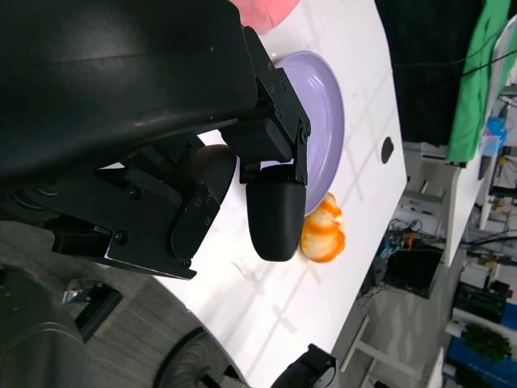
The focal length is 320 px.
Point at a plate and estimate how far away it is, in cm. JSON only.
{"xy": [327, 97], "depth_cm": 44.4}
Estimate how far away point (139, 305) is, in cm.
116.9
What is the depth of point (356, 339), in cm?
287.9
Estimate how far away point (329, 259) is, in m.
0.48
